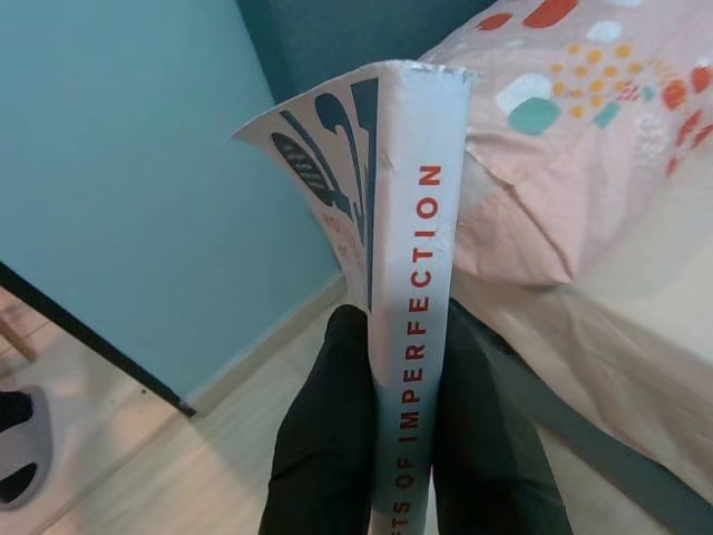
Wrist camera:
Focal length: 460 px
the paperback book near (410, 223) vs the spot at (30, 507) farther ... spot at (30, 507)
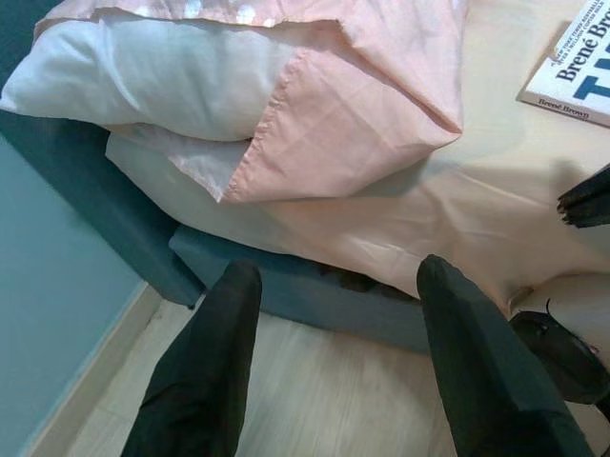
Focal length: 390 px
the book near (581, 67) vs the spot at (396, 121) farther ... book near (581, 67)
